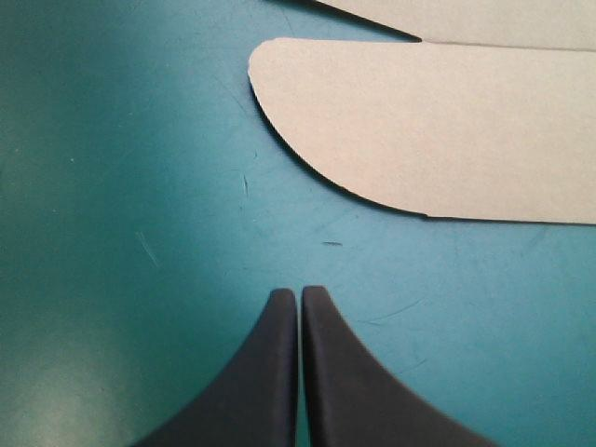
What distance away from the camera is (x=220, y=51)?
0.801ft

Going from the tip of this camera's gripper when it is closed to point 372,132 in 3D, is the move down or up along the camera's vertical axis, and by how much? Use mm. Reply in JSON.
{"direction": "up", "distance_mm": 66}

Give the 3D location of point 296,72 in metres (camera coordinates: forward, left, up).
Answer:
(0.243, -0.001, 0.068)

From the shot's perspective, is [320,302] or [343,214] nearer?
[320,302]

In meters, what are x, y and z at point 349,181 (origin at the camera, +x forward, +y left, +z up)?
(0.228, -0.027, 0.010)

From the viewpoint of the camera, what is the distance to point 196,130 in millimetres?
231

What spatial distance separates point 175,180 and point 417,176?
0.119 meters

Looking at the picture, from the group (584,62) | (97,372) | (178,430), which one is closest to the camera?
(178,430)

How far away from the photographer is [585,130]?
242mm

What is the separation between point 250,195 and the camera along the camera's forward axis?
224 mm

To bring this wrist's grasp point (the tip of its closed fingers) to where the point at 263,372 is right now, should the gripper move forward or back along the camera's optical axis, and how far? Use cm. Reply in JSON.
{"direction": "back", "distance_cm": 4.1}

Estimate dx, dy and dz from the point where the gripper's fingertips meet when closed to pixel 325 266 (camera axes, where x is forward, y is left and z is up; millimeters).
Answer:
(96, -13, 0)

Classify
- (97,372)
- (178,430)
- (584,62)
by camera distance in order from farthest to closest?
(584,62)
(97,372)
(178,430)

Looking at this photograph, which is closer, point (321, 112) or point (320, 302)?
point (320, 302)

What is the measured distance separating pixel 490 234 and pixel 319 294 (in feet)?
0.474

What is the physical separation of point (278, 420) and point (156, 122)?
0.193m

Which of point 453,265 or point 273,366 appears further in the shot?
point 453,265

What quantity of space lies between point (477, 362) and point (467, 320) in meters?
0.018

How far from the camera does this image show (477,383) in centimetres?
20.5

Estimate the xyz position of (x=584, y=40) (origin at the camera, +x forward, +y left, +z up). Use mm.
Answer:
(258, -160, 89)

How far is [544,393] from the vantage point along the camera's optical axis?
0.205 metres

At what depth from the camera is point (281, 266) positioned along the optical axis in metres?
0.215

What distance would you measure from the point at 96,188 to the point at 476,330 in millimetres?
189

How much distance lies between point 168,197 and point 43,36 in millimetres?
110

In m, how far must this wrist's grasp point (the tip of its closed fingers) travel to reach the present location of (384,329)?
0.101

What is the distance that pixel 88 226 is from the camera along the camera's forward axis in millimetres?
215

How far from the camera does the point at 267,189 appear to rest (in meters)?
0.225
